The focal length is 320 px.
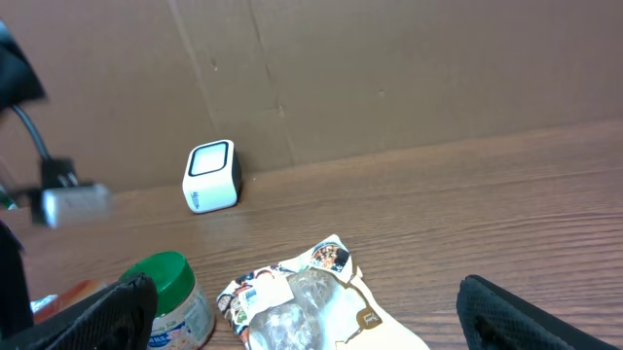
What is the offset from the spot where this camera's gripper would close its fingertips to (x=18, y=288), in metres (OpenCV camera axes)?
(-0.180, 0.036, 0.099)

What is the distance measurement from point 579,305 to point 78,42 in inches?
33.12

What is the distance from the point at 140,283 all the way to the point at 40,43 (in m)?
0.78

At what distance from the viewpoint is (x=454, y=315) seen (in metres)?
0.28

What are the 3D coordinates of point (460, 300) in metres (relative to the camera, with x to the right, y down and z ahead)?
(0.046, 0.038, 0.094)

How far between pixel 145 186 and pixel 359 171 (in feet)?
1.70

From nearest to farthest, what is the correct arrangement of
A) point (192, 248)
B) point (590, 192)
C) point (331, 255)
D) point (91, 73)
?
point (331, 255) → point (590, 192) → point (192, 248) → point (91, 73)

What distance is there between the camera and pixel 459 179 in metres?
0.46

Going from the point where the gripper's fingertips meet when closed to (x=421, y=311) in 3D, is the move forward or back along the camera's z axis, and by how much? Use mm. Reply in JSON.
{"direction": "forward", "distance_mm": 191}

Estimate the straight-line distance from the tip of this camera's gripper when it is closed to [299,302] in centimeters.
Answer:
21.0

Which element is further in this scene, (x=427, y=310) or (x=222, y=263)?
(x=222, y=263)

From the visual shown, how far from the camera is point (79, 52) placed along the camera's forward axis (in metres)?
0.62

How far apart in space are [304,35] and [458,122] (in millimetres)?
312

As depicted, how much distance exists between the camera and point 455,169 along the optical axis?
491 mm

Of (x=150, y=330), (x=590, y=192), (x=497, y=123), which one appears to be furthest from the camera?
(x=497, y=123)

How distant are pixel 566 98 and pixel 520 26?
0.15m

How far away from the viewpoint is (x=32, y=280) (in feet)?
1.60

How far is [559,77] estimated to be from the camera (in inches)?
19.68

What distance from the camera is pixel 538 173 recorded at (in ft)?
1.42

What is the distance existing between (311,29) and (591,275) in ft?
1.59

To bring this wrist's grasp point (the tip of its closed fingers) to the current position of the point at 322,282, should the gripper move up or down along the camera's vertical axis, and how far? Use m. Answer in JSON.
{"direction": "down", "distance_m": 0.072}

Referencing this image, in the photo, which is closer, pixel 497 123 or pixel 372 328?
pixel 372 328

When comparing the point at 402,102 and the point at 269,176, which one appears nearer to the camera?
the point at 402,102

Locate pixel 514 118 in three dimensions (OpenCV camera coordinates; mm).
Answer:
(355, -96, 540)

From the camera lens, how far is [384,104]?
1.859 ft

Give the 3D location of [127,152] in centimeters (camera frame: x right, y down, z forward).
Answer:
(-41.4, -4.9, 71.5)

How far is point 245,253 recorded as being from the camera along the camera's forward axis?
42.6 cm
